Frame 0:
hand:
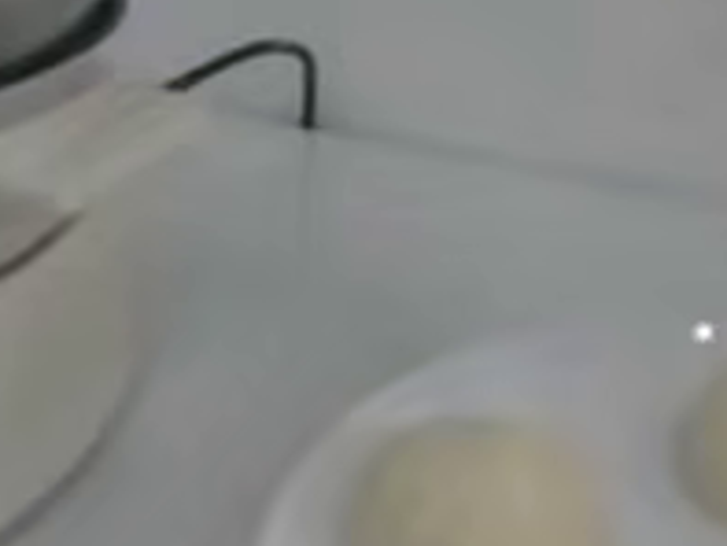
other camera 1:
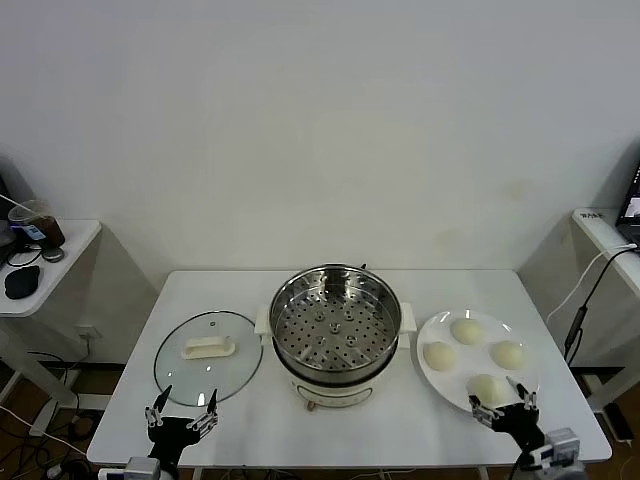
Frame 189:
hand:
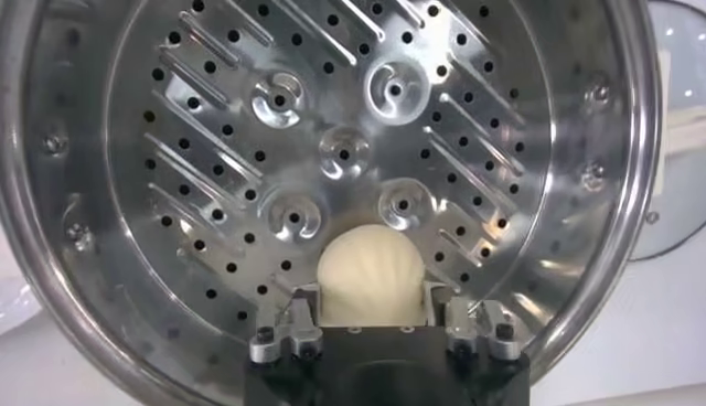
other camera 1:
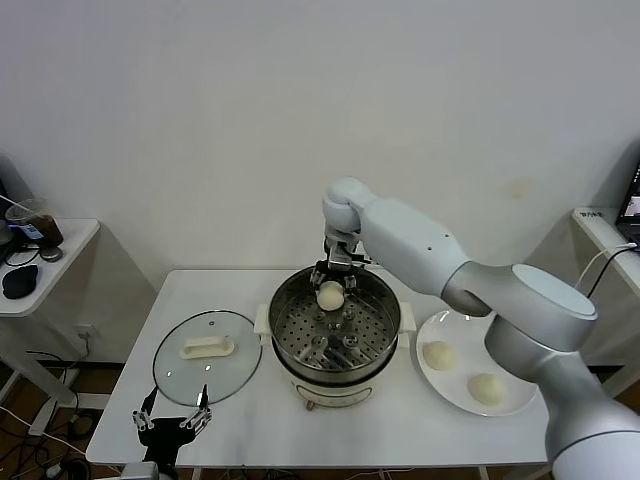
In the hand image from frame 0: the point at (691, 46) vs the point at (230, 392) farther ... point at (691, 46)
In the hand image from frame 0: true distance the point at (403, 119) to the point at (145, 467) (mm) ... 289
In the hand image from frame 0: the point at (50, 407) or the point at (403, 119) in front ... point at (50, 407)
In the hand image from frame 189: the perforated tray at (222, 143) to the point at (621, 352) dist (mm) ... 525
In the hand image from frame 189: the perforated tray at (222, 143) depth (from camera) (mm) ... 225
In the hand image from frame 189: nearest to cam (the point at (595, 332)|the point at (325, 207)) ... point at (325, 207)
